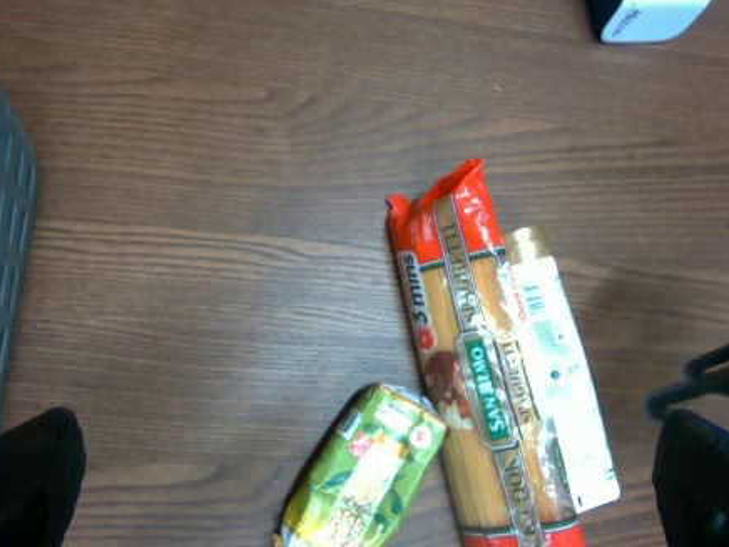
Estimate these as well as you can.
Estimate the straight-line distance from the gripper tips to the green packet at (x=348, y=506). I need it in mm. 286 mm
